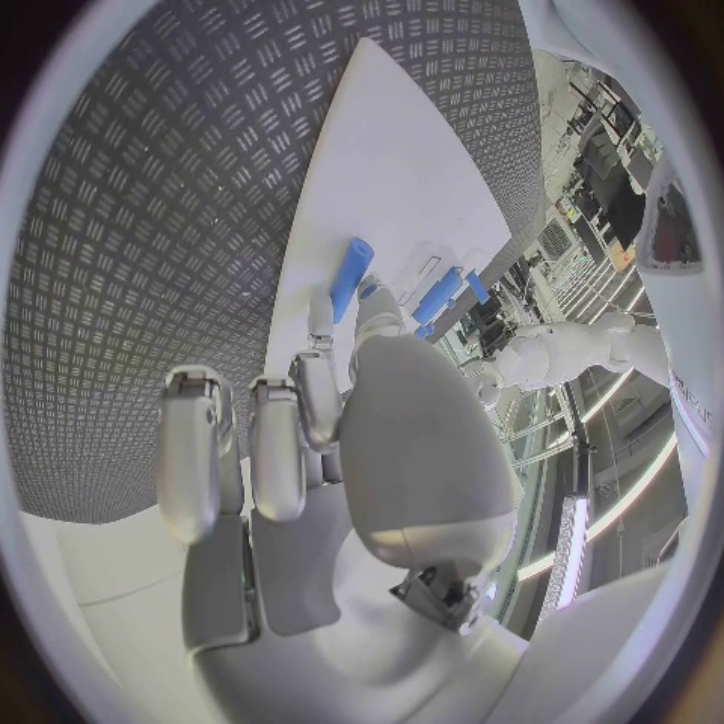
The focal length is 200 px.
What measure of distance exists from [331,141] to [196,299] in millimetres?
85

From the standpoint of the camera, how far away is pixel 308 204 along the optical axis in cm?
7.9

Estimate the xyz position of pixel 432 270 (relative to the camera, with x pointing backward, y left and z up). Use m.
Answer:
(-0.185, -0.076, 0.072)

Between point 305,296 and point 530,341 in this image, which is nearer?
point 305,296

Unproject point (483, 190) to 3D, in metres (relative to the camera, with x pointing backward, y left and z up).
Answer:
(-0.132, -0.112, 0.120)

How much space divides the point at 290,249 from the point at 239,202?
0.033 m

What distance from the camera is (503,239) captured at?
0.852 ft

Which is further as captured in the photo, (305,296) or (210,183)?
(305,296)

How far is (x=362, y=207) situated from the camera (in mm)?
95

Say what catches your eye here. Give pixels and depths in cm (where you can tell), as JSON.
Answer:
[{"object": "peg", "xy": [350, 275]}, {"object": "board", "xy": [397, 168], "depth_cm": 8.5}]

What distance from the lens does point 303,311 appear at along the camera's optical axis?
136 millimetres

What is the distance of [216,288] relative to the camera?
85 millimetres

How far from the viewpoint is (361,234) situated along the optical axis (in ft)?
0.360

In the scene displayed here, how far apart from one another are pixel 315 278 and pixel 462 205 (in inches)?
5.11

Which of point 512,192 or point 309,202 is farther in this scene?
point 512,192

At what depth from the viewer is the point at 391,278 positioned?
16.3cm

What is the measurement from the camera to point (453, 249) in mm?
185
